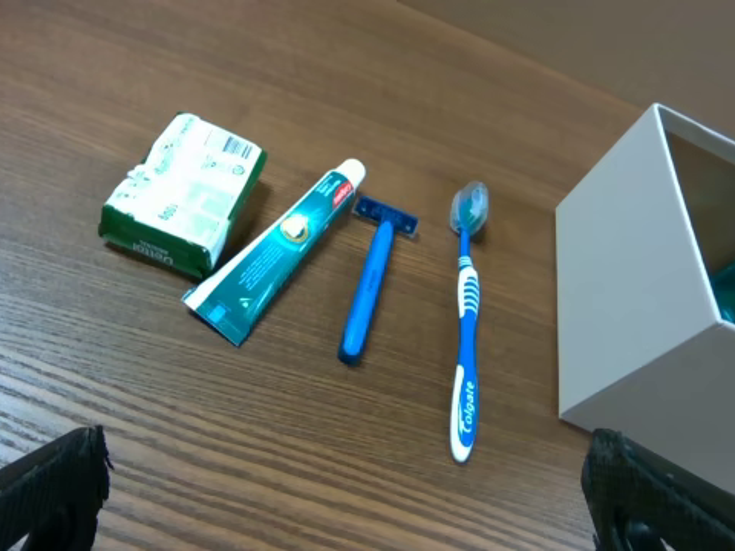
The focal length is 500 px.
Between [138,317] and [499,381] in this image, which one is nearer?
[138,317]

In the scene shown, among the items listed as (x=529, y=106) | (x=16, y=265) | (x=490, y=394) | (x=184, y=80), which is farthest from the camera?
(x=529, y=106)

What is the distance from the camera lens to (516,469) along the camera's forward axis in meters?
0.25

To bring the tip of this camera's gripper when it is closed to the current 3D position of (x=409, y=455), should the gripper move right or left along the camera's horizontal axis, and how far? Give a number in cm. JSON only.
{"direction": "right", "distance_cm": 2.4}

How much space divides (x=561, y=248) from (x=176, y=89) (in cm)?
28.6

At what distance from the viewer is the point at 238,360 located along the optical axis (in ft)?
0.76

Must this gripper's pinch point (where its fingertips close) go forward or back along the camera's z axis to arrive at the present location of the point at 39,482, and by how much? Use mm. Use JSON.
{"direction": "back", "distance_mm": 22}

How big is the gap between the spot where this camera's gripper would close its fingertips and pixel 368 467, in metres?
0.14

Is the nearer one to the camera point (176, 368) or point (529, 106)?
point (176, 368)

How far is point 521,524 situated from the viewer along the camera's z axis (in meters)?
0.23

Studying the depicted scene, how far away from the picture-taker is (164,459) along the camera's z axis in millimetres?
194

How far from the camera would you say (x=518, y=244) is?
35.6cm

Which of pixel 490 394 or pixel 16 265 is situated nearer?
pixel 16 265

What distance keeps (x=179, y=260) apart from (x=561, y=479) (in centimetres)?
21.9

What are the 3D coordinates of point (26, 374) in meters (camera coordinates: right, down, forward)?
(-0.137, 0.040, 0.194)

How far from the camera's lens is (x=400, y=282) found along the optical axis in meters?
0.29

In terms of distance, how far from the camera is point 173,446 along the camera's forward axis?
198mm

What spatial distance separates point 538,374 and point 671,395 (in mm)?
69

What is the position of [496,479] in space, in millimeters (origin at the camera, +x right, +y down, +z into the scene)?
(62, 98, 240)

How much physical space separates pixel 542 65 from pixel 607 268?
0.38m

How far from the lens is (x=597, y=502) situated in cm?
9.2

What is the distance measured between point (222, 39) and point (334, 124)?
0.12 metres

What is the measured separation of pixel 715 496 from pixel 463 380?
0.19 metres

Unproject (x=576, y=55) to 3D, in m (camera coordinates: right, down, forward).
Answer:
(0.235, -0.247, 0.565)

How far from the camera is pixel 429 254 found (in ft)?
1.04

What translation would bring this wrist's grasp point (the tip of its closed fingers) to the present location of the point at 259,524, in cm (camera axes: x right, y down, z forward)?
(-3.8, 6.4, 9.8)

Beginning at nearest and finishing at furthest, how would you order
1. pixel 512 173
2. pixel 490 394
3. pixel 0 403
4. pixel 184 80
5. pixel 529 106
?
pixel 0 403
pixel 490 394
pixel 184 80
pixel 512 173
pixel 529 106
